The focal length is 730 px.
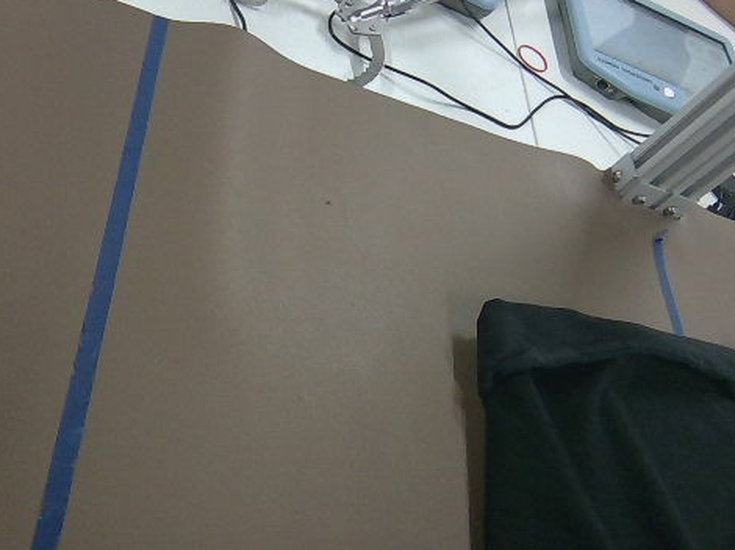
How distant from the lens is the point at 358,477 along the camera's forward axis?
1.175ft

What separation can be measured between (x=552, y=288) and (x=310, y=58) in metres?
0.335

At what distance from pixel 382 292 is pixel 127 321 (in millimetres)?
150

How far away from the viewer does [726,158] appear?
550mm

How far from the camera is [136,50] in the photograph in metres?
0.439

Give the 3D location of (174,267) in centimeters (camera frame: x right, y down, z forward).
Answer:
(-10.0, -0.4, 37.0)

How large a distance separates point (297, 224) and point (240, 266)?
0.052 m

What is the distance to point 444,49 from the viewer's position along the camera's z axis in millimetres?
798

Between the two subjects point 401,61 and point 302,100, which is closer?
point 302,100

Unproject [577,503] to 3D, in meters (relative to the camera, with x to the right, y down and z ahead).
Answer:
(0.112, 0.122, 0.397)

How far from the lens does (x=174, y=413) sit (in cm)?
33.0

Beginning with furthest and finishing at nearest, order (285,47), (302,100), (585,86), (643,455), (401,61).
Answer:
(585,86), (401,61), (285,47), (302,100), (643,455)

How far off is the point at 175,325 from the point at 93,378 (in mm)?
49

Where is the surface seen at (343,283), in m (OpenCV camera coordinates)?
(-0.014, 0.005, 0.418)

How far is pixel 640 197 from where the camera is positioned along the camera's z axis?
58.5cm

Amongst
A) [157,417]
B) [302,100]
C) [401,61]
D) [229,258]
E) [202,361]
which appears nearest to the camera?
[157,417]

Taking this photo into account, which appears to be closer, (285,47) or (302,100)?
(302,100)

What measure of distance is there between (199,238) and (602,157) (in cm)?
57.1

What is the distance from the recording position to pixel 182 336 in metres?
0.353

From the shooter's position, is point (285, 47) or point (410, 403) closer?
point (410, 403)

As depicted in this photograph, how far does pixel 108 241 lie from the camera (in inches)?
14.21

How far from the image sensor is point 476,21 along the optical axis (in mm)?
858

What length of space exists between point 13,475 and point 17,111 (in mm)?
197
